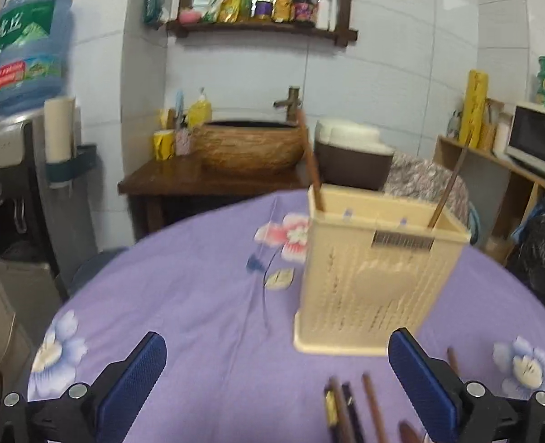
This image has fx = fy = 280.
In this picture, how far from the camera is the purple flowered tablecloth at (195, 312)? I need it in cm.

About 30 cm.

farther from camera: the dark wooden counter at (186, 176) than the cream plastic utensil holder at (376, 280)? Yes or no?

Yes.

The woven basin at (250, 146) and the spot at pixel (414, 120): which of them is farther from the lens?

The spot at pixel (414, 120).

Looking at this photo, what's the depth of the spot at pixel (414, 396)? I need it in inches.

About 3 in.

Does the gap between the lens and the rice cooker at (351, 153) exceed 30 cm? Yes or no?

Yes.

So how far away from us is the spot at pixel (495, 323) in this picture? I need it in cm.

About 29 cm.

